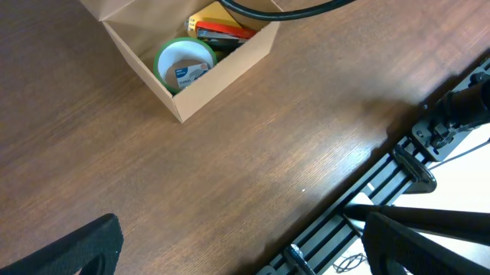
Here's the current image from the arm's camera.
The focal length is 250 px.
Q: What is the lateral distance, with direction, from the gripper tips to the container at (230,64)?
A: left by 0.019 m
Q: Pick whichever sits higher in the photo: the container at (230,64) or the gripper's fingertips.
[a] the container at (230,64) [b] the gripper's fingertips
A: a
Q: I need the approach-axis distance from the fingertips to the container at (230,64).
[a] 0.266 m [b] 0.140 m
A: a
